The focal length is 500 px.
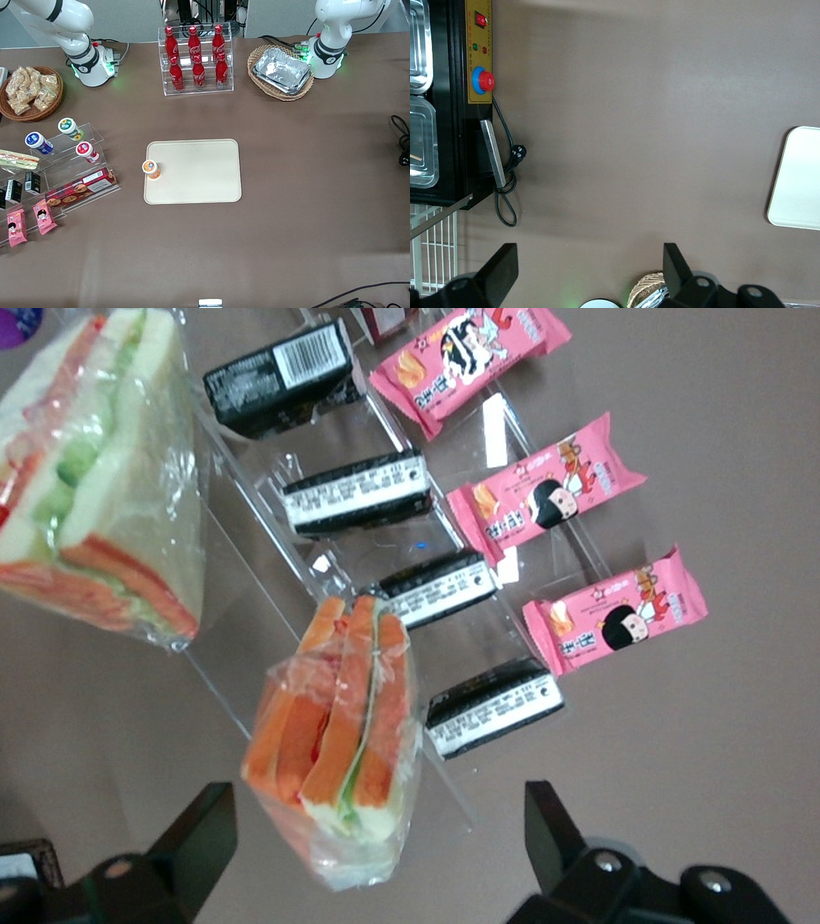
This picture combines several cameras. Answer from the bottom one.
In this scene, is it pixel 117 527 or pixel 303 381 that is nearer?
pixel 117 527

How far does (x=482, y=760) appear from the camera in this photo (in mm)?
418

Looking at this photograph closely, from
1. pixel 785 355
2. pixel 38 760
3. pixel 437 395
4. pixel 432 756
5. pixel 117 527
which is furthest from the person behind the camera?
pixel 38 760

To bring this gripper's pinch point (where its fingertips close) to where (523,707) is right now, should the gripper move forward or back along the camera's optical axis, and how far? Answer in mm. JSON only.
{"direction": "forward", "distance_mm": 107}

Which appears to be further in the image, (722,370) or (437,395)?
(722,370)

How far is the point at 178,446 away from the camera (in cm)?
20.5

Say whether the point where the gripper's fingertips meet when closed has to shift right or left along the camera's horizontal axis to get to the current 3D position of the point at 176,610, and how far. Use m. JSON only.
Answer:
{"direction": "left", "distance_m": 0.093}

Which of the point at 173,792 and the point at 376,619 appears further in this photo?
the point at 173,792

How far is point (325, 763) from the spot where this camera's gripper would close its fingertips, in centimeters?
2.1

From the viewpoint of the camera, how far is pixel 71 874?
432mm

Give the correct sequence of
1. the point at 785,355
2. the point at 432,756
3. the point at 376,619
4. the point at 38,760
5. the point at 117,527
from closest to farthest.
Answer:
the point at 117,527, the point at 376,619, the point at 432,756, the point at 785,355, the point at 38,760

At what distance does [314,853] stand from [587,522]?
31.0 centimetres

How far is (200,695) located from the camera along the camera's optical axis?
0.408 m

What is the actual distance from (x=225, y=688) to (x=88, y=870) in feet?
0.691

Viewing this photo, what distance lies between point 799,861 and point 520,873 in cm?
24.7

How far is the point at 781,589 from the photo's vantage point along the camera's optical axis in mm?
398

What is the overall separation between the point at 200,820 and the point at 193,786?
0.350 m

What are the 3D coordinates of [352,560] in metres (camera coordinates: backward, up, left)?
(-0.371, 0.042, 0.047)

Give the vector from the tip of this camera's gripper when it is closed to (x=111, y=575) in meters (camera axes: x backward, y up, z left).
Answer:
(-0.005, 0.067, 0.090)

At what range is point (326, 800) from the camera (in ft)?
0.492

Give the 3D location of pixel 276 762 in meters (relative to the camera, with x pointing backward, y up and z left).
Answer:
(-0.157, -0.046, 0.044)

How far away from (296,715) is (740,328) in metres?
0.429

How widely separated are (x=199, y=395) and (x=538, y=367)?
10.00 inches

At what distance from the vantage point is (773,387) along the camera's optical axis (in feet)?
1.230

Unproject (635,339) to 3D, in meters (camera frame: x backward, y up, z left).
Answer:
(-0.369, 0.209, -0.167)

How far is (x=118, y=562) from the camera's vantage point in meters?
0.158

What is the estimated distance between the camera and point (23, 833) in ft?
1.399
